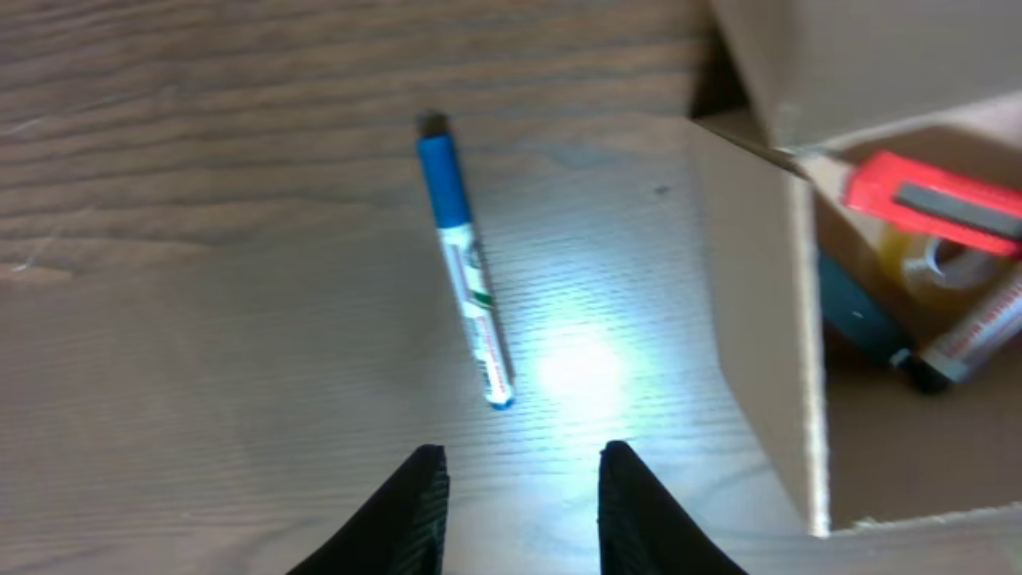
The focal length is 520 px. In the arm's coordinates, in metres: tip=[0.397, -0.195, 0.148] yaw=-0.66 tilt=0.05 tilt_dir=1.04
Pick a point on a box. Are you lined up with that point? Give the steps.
Box: at (867, 82)
Going straight down, the gripper lands at: (515, 225)
Error right in the picture ≈ 0.088 m
Error up in the picture ≈ 0.067 m
Picture right, in the arm's axes = (cos(yaw), sin(yaw)) = (cos(-0.66), sin(-0.66)) = (0.790, -0.613)
Picture up, in the arm's axes = (-sin(yaw), cos(yaw)) = (0.613, 0.790)
Move = error right × picture right + error up × picture up = 0.088 × (0.790, -0.613) + 0.067 × (0.613, 0.790) = (0.111, -0.001) m
New position = tip + move = (0.397, -0.195) + (0.111, -0.001) = (0.508, -0.196) m
Distance to move = √(0.111² + (-0.001)²) = 0.111 m
Lined up (within 0.02 m)? 0.111 ≥ 0.02, so no
